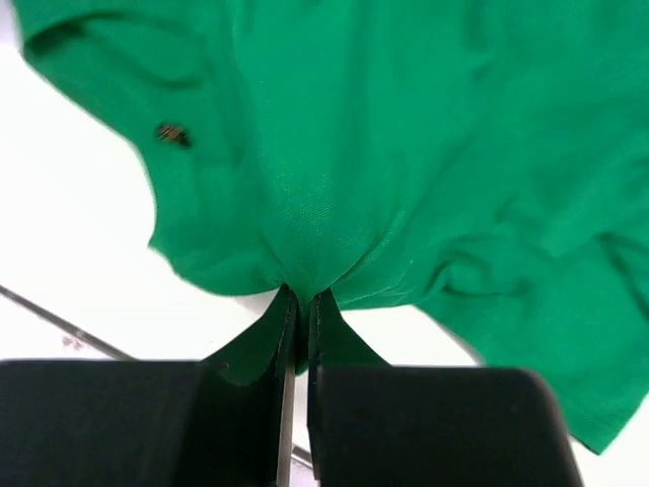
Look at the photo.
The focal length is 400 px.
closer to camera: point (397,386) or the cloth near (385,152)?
Point (397,386).
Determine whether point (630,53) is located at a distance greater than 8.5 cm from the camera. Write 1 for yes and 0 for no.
1
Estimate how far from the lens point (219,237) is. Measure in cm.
About 22.2 cm.
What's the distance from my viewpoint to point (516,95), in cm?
About 22.1 cm.
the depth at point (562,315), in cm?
About 25.0 cm.
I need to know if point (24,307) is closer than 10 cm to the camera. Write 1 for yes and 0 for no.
0
